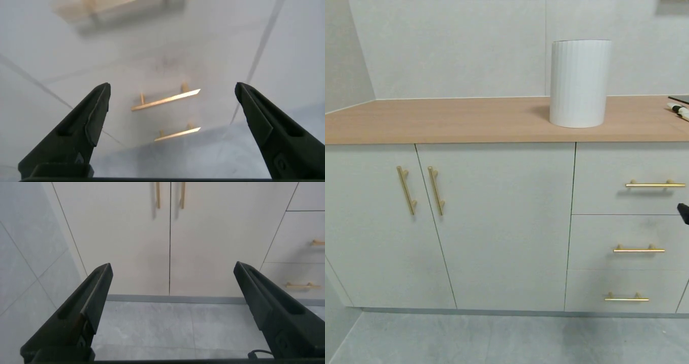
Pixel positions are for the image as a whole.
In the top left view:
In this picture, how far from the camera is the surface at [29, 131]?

Approximately 14.9 inches

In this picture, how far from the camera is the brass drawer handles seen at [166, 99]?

Approximately 14.3 inches

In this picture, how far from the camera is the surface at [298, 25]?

Approximately 10.6 inches

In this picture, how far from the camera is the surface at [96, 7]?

Approximately 7.5 inches

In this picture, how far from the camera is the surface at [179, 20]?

Approximately 8.8 inches

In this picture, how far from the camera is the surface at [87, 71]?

Approximately 10.3 inches

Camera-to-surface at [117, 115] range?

Approximately 15.2 inches

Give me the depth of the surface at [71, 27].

Approximately 8.0 inches

